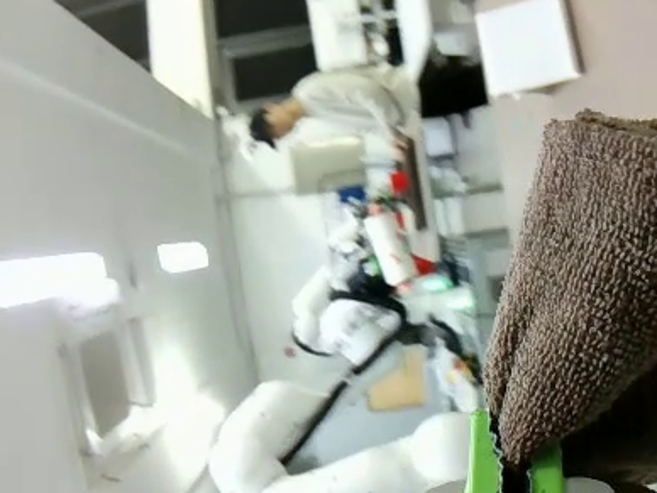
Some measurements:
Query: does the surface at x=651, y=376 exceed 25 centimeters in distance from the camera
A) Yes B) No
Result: B
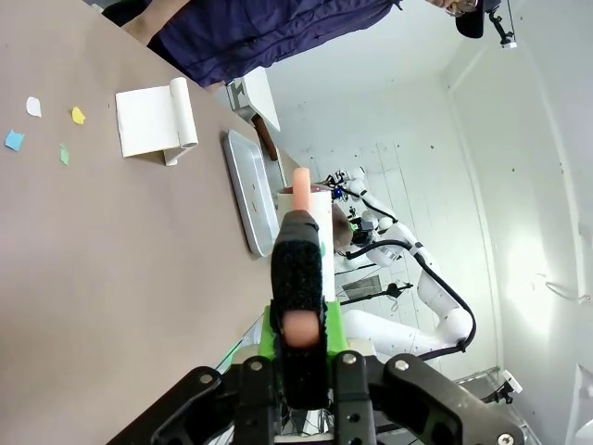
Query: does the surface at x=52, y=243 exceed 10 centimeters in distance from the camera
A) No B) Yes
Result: B
